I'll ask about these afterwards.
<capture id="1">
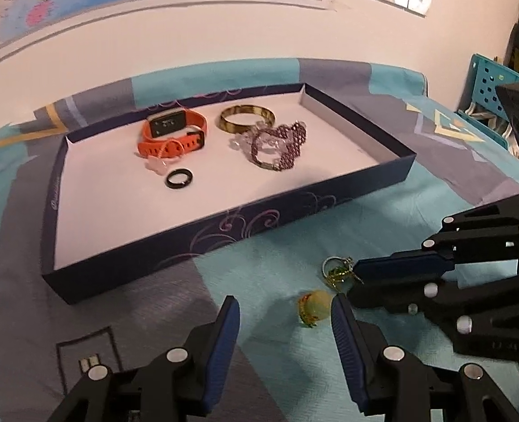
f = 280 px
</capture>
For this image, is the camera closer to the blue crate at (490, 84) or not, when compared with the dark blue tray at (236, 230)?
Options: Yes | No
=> No
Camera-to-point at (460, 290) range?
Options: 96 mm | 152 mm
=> 96 mm
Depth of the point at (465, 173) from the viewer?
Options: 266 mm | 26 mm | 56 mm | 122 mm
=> 266 mm
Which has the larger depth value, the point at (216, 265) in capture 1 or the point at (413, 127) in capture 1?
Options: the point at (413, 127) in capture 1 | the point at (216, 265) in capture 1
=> the point at (413, 127) in capture 1
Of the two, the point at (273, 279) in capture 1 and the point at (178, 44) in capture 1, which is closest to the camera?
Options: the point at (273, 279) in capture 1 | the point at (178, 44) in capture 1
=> the point at (273, 279) in capture 1
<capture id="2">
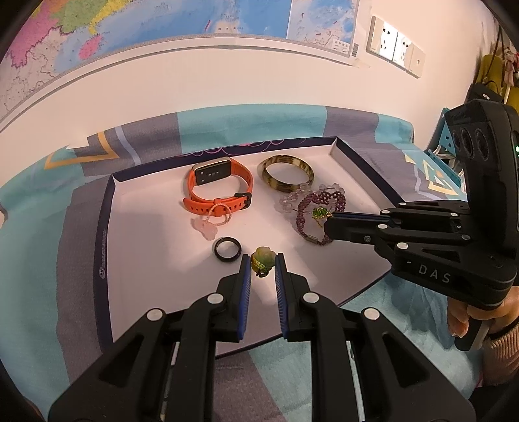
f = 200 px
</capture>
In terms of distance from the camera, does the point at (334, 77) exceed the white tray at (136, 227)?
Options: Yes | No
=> Yes
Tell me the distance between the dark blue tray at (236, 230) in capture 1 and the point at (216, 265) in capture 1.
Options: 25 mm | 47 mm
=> 25 mm
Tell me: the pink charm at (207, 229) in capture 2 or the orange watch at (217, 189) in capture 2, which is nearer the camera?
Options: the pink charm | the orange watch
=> the pink charm
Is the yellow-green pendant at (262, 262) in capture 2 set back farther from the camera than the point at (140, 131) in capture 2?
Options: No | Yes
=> No
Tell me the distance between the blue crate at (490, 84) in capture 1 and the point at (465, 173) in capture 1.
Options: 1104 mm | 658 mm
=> 658 mm
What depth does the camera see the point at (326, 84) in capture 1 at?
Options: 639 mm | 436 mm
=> 436 mm
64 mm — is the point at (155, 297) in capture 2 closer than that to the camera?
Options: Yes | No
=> No
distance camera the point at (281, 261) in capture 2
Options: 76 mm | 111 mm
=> 111 mm
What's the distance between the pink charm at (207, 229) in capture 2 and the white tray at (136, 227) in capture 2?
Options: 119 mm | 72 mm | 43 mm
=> 72 mm
